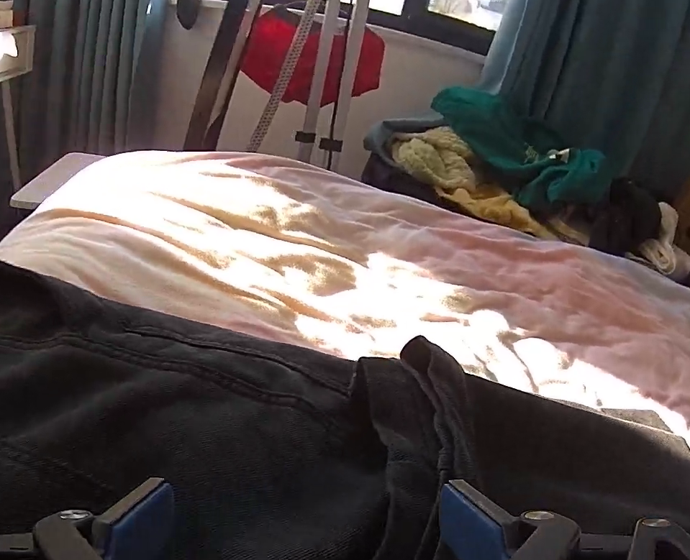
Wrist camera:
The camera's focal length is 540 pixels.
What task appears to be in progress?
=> Handling or folding a garment
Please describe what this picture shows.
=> A dark garment lies in front of two gripper jaws on a sunlit bed with pale pink and cream bedding, with a pile of clothes and curtains in the background.
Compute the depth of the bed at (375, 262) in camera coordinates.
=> approximately 58 centimetres
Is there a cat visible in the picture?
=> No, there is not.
